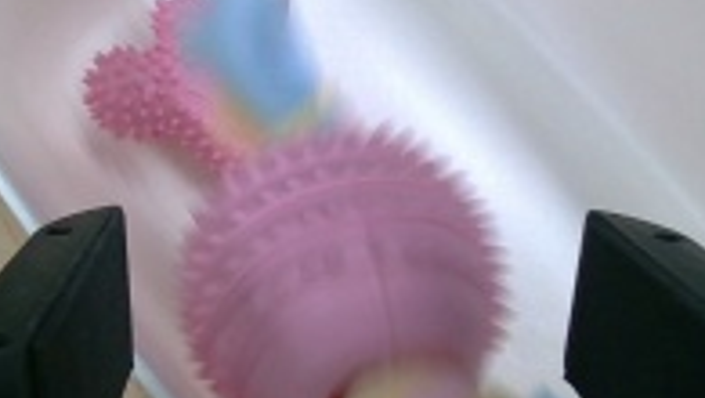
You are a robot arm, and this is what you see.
I want to know how far the surface at (385, 92) is from the surface at (157, 298).
A) 10.7 centimetres B) 22.5 centimetres
A
How distant is the surface at (417, 92) from the surface at (442, 85)?
0.9 centimetres.
please estimate depth for the surface at (417, 92)
A) 14.4 centimetres B) 3.8 centimetres C) 28.2 centimetres D) 7.4 centimetres
C
please estimate depth for the surface at (580, 197)
A) 9.4 centimetres B) 27.4 centimetres C) 5.5 centimetres D) 16.1 centimetres
B
How far does the camera sit from the surface at (385, 92)?
A) 53.3 centimetres B) 28.1 centimetres C) 101.0 centimetres D) 14.8 centimetres
B
